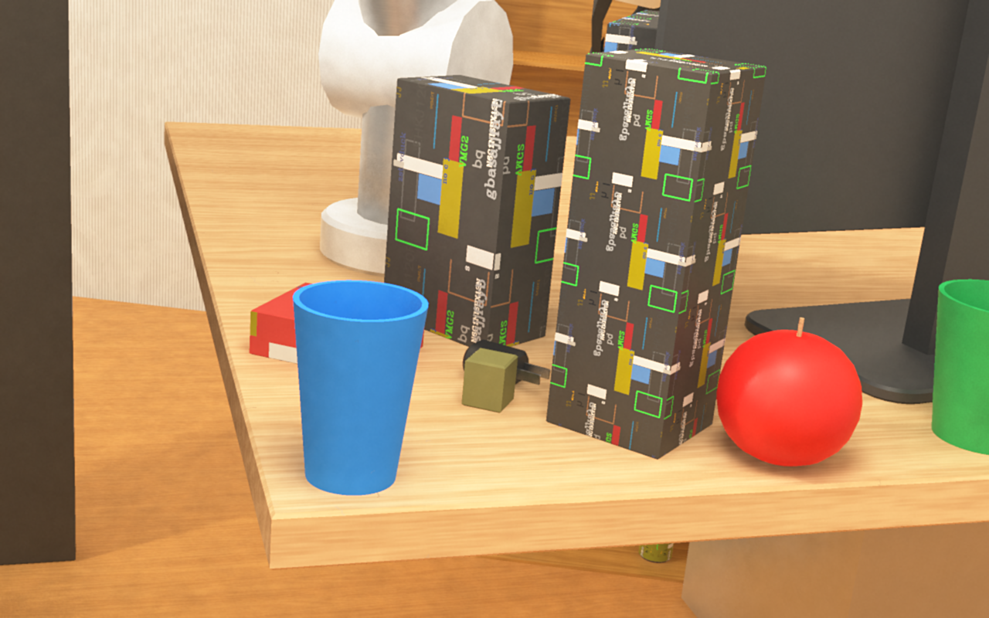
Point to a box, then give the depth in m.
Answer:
(652,245), 0.667 m

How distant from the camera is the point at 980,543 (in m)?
1.88

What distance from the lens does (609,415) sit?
70.5 centimetres

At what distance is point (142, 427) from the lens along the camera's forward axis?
9.512 ft

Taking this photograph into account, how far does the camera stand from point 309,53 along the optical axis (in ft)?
11.38

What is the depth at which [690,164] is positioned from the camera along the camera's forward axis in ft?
2.12

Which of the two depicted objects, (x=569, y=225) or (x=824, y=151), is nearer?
(x=569, y=225)

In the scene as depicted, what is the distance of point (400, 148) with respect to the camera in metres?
0.85

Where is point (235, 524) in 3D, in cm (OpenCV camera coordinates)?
(-51.3, 42.6, 250.2)

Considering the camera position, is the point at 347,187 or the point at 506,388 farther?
the point at 347,187

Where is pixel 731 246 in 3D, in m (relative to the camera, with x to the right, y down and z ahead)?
(0.132, -0.035, 0.705)

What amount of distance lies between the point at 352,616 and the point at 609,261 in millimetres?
1666

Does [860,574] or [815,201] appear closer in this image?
[815,201]

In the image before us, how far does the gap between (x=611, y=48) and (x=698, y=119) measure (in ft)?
0.63

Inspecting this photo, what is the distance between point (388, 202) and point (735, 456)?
0.39 meters

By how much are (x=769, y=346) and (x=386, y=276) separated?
0.30 m

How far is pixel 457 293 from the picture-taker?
2.757 feet

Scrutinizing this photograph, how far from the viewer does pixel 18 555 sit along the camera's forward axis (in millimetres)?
2278
